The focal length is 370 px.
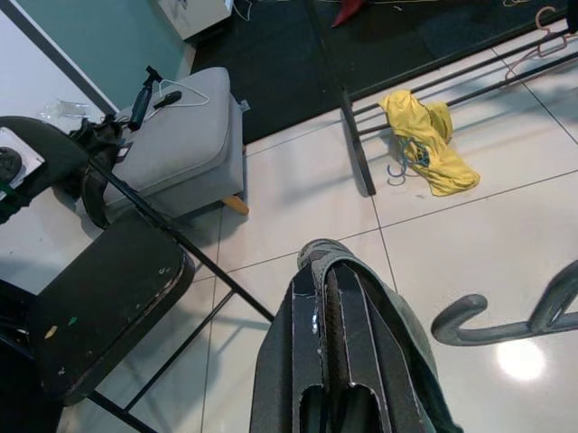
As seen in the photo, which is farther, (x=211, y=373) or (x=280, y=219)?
(x=280, y=219)

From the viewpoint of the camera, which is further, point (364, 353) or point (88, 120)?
point (88, 120)

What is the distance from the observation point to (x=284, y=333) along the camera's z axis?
3.02 inches

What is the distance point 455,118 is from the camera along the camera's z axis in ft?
3.46

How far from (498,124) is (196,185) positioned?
0.84 metres

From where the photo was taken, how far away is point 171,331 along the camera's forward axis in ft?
3.28

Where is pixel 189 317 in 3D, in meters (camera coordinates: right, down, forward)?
(-0.286, 0.281, 1.004)

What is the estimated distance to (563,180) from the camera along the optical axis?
2.779 feet

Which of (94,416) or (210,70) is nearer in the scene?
(94,416)

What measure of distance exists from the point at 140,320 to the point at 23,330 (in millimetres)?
333

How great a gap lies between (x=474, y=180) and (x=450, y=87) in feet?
1.27

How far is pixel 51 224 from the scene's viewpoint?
3.161ft

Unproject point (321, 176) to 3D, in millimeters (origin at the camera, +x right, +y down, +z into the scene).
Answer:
(89, -122, 1101)

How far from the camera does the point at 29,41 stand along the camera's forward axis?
107.5 cm

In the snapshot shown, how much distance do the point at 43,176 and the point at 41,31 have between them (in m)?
0.69

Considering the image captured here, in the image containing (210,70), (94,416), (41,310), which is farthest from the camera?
(210,70)

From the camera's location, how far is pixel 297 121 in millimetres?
1283

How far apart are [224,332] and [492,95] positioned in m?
1.01

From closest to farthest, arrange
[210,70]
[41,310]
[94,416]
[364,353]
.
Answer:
[364,353] < [41,310] < [94,416] < [210,70]

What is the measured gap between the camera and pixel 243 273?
1.02 metres

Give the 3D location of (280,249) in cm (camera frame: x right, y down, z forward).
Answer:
(-3.4, 9.3, 102.3)

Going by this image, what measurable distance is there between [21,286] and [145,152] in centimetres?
44.1

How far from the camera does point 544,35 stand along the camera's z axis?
1.09m
